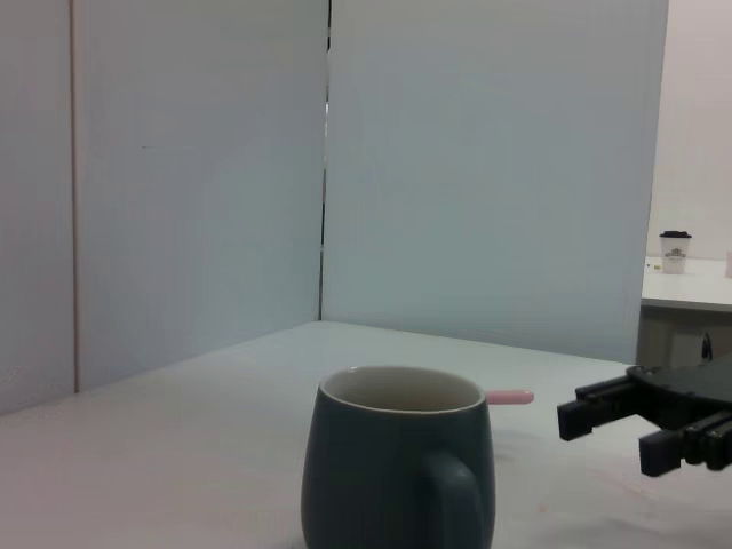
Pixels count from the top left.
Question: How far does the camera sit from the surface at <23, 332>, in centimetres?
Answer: Around 54.9 cm.

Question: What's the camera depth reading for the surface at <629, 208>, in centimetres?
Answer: Around 80.1 cm.

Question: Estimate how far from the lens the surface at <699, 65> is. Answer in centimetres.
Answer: Around 229.9 cm.

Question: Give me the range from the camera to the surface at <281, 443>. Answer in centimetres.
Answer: Around 50.6 cm.

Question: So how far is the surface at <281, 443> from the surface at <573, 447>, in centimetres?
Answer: Around 21.4 cm.

